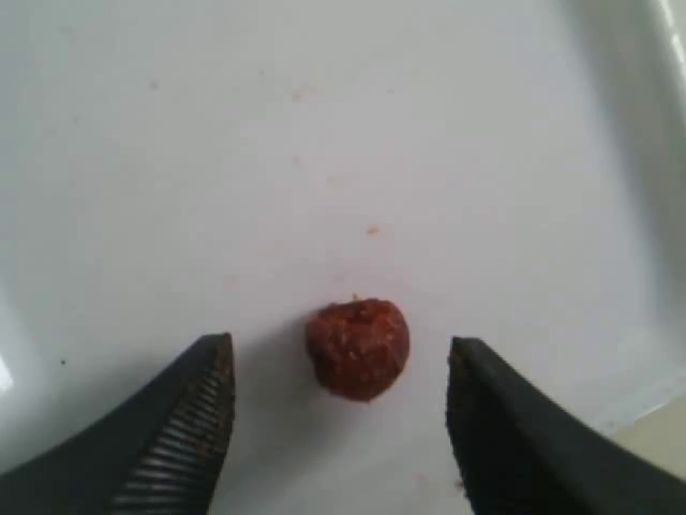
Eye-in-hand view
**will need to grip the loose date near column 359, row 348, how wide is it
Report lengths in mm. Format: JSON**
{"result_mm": 25}

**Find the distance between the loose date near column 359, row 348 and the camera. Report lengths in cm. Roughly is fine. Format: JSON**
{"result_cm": 12}

